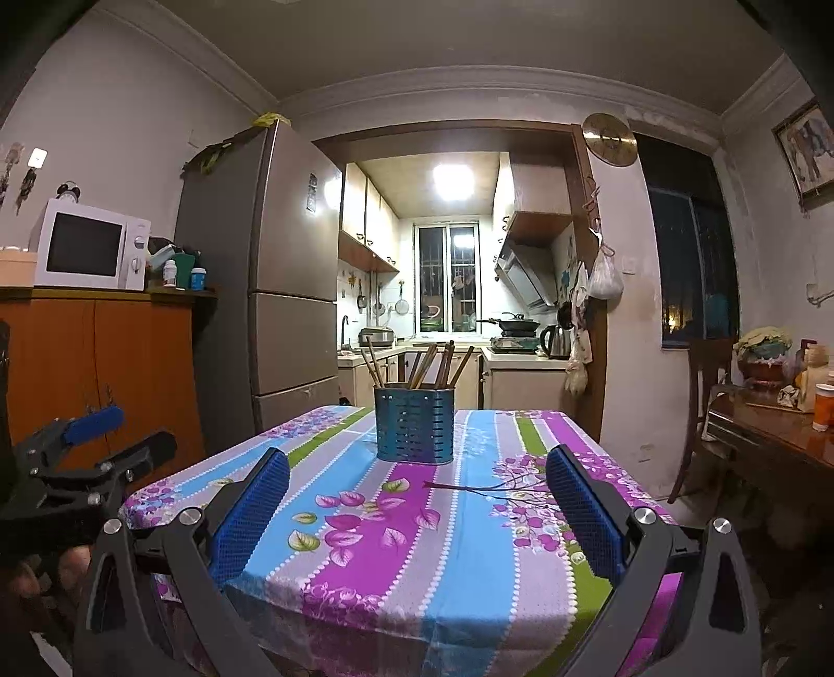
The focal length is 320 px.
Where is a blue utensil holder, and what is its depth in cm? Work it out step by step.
Pixel: (415, 422)
Edge pixels: (376, 423), (453, 425)
Size in the image = √((453 - 376)² + (425 - 423)²) = 77 px
Actual size ≈ 14.0 cm
Distance from the camera = focal length · actual size / size in the image = 320 · 14.0 / 77 = 58.2 cm
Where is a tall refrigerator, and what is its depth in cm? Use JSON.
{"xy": [261, 224], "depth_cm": 93.3}
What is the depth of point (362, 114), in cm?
151.1
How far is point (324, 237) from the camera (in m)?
1.325
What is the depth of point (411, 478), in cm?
49.9
